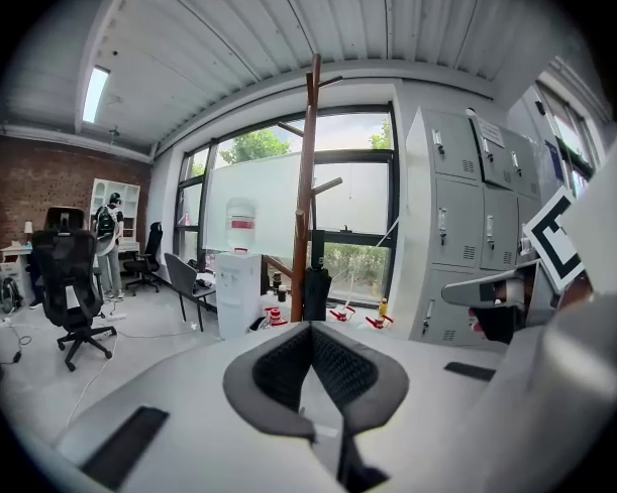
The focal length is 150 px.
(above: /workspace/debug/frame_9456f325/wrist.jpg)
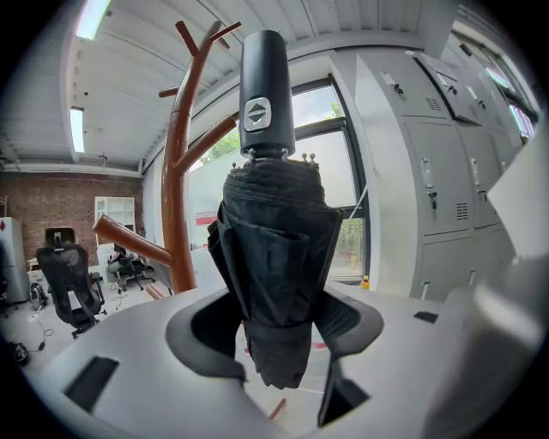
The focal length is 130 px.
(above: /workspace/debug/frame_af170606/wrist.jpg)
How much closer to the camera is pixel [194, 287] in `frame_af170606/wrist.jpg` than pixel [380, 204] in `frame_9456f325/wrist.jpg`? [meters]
1.19 m.

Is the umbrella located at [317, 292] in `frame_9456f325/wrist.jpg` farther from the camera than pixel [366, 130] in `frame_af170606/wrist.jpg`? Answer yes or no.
No.

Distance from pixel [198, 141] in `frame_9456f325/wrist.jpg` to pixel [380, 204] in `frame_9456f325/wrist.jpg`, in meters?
About 3.05 m.

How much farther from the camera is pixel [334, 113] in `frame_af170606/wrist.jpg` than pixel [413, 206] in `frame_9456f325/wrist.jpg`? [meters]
0.17 m.

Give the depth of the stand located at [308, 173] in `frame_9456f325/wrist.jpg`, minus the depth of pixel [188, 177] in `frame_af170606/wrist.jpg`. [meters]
-1.66 m.

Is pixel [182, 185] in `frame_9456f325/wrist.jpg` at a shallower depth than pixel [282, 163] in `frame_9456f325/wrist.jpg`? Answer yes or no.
No.

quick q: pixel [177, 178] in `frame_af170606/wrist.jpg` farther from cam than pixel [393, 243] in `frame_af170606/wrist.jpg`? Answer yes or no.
No.

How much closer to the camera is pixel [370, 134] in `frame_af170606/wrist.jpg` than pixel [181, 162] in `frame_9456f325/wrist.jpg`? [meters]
1.68 m.

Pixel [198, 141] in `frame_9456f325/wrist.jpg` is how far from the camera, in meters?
About 2.02 m.

